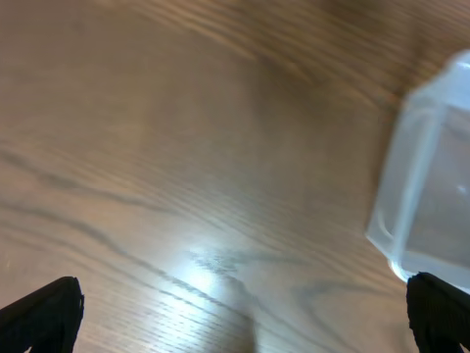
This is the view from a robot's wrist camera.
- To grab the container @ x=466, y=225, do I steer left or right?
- Right.
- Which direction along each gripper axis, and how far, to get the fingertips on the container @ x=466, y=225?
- Right: 227 millimetres, then down: 123 millimetres, then forward: 211 millimetres.
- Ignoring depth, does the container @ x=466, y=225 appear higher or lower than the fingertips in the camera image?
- Higher.
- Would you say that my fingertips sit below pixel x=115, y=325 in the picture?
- No.
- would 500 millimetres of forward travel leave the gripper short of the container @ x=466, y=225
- No.
